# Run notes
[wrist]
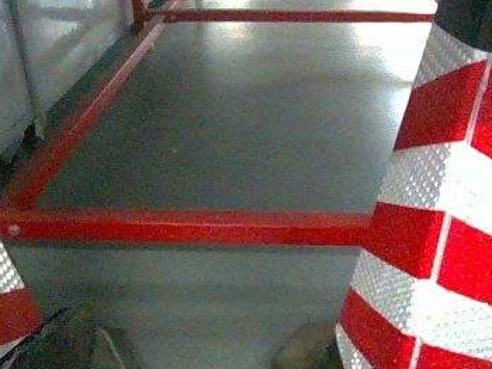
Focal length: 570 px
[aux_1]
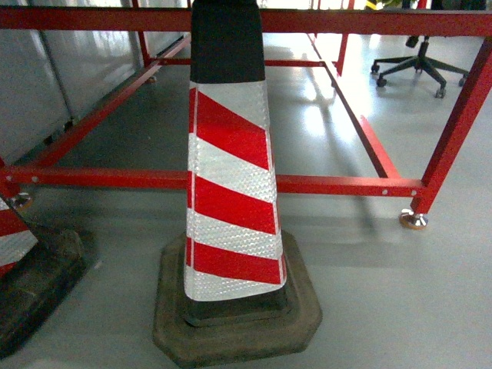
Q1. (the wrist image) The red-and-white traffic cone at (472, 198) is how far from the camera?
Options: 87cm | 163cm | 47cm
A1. 47cm

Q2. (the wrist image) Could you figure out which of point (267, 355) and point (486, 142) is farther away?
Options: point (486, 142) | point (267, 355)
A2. point (267, 355)

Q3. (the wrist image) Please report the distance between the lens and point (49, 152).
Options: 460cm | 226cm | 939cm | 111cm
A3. 111cm

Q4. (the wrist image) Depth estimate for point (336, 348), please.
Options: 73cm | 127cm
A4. 73cm

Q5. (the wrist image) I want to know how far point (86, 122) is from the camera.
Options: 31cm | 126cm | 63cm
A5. 126cm

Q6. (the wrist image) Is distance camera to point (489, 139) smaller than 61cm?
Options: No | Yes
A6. Yes

